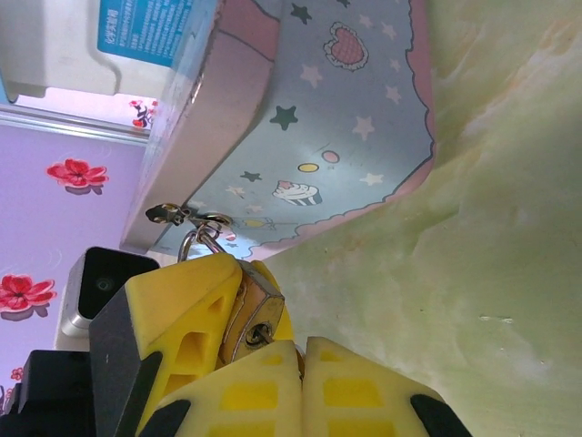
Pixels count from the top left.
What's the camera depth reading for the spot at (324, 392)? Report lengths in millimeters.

Around 67 mm

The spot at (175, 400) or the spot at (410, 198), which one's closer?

The spot at (175, 400)

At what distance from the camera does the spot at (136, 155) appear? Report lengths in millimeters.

Around 873 mm

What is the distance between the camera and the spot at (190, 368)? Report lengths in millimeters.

Around 109 mm

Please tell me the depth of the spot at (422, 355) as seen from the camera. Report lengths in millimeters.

Around 137 mm

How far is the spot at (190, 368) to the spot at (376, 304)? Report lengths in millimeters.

Around 87 mm

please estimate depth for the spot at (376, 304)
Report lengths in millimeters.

Around 160 mm

